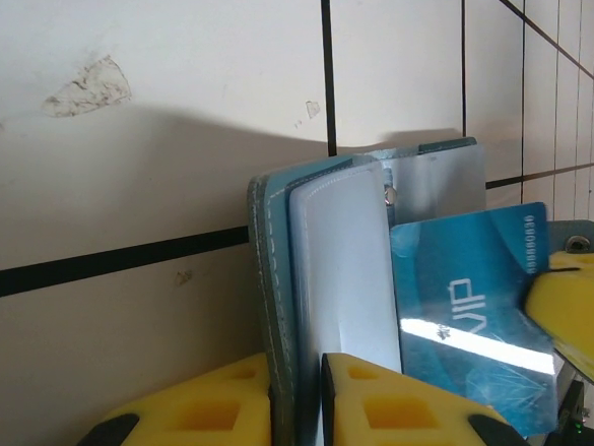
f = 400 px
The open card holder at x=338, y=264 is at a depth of 100mm.
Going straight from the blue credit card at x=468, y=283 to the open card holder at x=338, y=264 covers 60mm.
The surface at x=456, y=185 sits 155mm from the camera.
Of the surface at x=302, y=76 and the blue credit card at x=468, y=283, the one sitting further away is the blue credit card at x=468, y=283.
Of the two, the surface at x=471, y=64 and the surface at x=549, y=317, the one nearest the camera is the surface at x=549, y=317.
